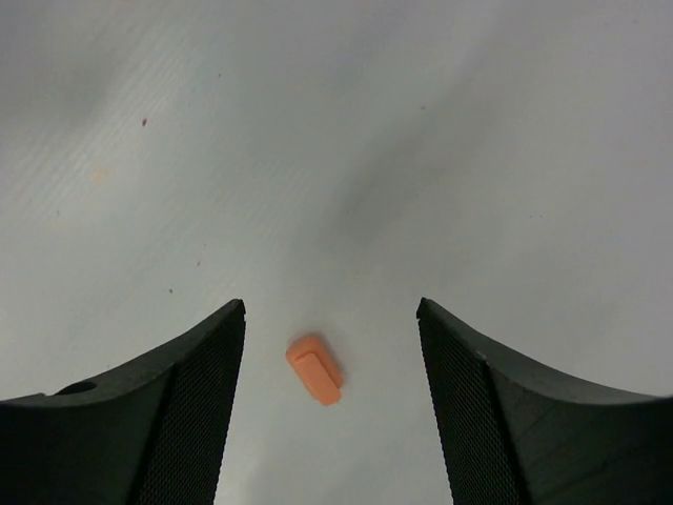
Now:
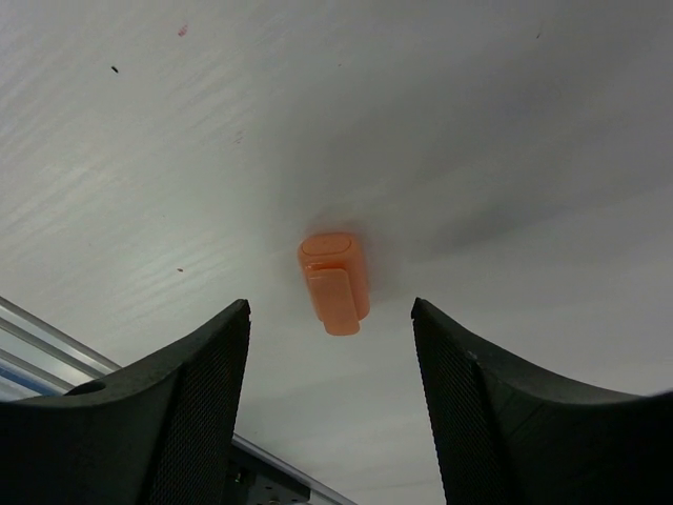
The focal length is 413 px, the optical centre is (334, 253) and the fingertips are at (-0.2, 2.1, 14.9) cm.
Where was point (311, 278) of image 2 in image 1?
[296, 364]
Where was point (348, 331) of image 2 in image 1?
[331, 398]
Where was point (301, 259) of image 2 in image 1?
[288, 357]
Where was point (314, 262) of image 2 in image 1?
[296, 355]
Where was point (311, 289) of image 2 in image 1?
[298, 372]
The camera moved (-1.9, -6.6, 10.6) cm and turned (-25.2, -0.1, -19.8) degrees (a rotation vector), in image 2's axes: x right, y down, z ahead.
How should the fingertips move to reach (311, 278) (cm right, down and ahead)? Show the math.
In image 1: (296, 364)
Lens distortion: small
Without the rotation = (296, 364) rotated by (25.2, 0.1, 19.8) degrees = (294, 163)
Disparity in y = 163 - 278 = -115 px
Pixels from centre = 163 - 253 = -90 px
Depth = (focal length * move down - pixels from centre * move ahead) / disparity = (413 * (-6.6) - (-90) * 10.6) / (-115) = (-2725.8 - (-954)) / (-115) = -1771.8 / (-115) = 15.4 cm
Right of the camera = (x - centre x) * depth / focal length = (311 - 334) * 15.4 / 413 = -0.9 cm
Down from the camera = (y - centre y) * depth / focal length = (278 - 253) * 15.4 / 413 = 0.9 cm
Offset = (right, down, depth) - fingertips = (-0.9, 0.9, 15.4) - (-0.2, 2.1, 14.9) = (-0.7, -1.2, 0.5) cm
Between the fingers? maybe
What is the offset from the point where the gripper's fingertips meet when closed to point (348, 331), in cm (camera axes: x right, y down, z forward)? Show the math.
In image 1: (331, 398)
Lens distortion: small
Without the rotation = (331, 398) rotated by (25.2, 0.1, 19.8) degrees = (316, 205)
Disparity in y = 205 - 331 = -126 px
Pixels from centre = 205 - 253 = -48 px
Depth = (focal length * move down - pixels from centre * move ahead) / disparity = (413 * (-6.6) - (-48) * 10.6) / (-126) = (-2725.8 - (-508.8)) / (-126) = -2217 / (-126) = 17.6 cm
Right of the camera = (x - centre x) * depth / focal length = (348 - 334) * 17.6 / 413 = 0.6 cm
Down from the camera = (y - centre y) * depth / focal length = (331 - 253) * 17.6 / 413 = 3.3 cm
Offset = (right, down, depth) - fingertips = (0.6, 3.3, 17.6) - (-0.2, 2.1, 14.9) = (0.8, 1.2, 2.7) cm
Between the fingers? no
